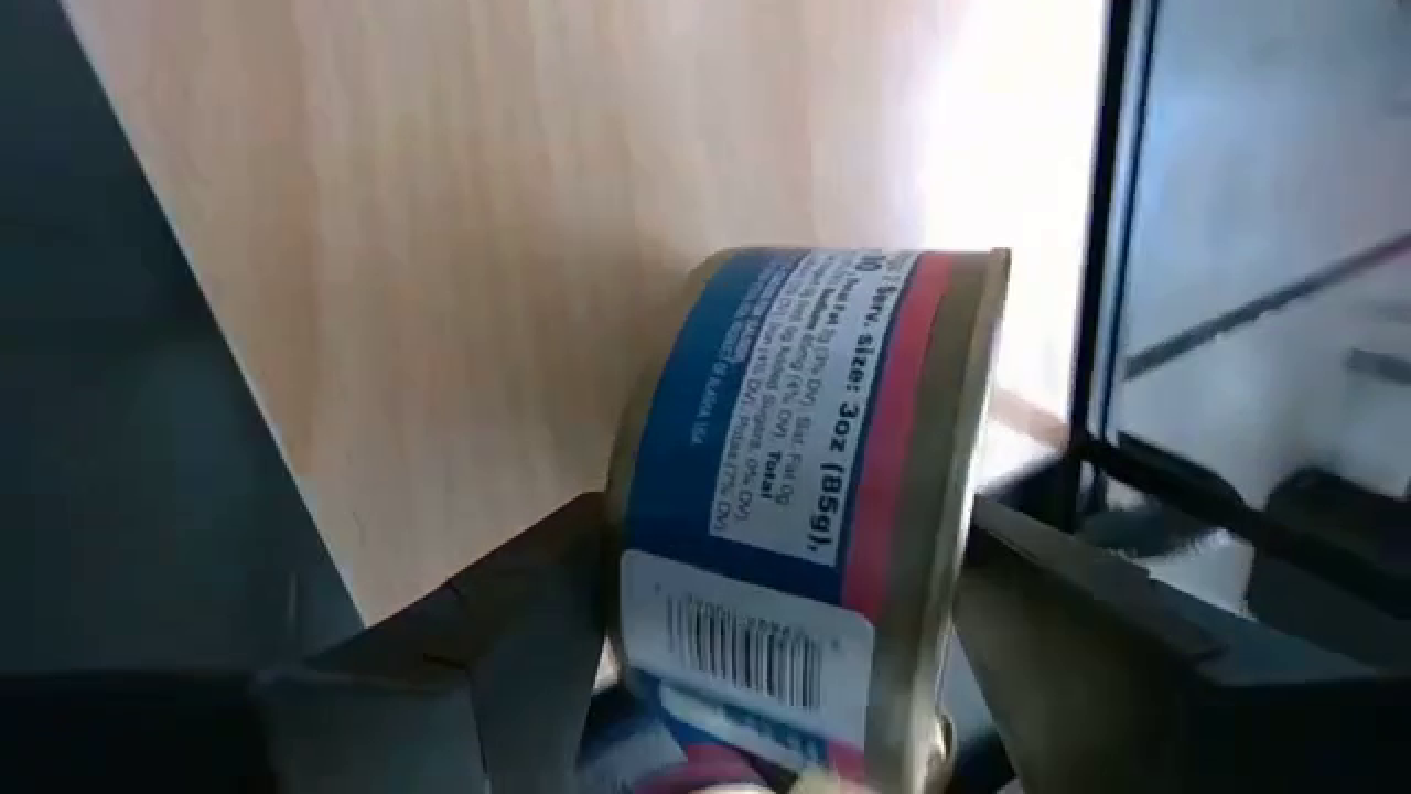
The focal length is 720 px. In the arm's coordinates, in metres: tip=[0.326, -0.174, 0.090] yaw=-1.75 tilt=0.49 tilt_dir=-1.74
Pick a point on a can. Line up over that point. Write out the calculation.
Can: at (805, 530)
Where the gripper would land: (789, 520)
Error right in the image ≈ -0.013 m, after correcting for the viewing angle (in raw pixels, the point is right of the landing spot)
Error up in the image ≈ 0.013 m
Image right, in the arm's axes = (cos(yaw), sin(yaw)) = (cos(-1.75), sin(-1.75)) = (-0.178, -0.984)
Image up, in the arm's axes = (-sin(yaw), cos(yaw)) = (0.984, -0.178)
Move = error right × image right + error up × image up = -0.013 × (-0.178, -0.984) + 0.013 × (0.984, -0.178) = (0.015, 0.010) m
Goal = tip + move = (0.326, -0.174) + (0.015, 0.010) = (0.341, -0.164) m
Length of the move = √(0.015² + 0.010²) = 0.018 m
Already lined up (within 0.02 m)? 0.018 < 0.02, so yes
